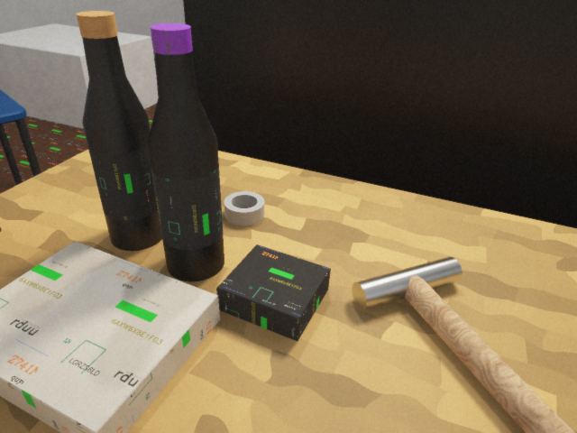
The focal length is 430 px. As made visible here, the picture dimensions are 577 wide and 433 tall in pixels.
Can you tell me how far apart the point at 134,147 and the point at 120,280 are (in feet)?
0.410

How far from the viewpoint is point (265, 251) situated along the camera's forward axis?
429 mm

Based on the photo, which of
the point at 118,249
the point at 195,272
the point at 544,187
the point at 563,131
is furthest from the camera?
the point at 544,187

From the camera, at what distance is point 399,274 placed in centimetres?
40.9

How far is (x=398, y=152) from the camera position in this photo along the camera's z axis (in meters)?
0.809

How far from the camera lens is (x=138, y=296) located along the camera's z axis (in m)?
0.367

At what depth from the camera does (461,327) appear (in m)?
0.357

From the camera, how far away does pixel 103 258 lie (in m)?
0.407

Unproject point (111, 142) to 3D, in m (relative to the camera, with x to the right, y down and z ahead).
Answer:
(-0.164, -0.068, 0.398)

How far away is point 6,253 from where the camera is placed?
456mm

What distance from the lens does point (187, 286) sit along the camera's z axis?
0.379 metres

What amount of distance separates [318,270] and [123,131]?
8.73 inches

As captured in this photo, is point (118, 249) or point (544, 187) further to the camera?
point (544, 187)

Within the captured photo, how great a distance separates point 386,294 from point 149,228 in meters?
0.255

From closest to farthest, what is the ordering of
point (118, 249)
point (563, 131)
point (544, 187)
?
point (118, 249) → point (563, 131) → point (544, 187)

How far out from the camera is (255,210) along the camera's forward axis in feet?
1.668

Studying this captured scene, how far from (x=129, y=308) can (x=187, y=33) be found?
8.77 inches

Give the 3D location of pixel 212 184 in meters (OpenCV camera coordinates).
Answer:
(-0.068, -0.029, 0.385)

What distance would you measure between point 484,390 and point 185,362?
0.238 meters

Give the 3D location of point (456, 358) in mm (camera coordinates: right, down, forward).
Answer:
(141, 119, 362)

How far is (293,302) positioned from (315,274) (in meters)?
0.043

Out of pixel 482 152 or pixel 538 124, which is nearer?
pixel 538 124
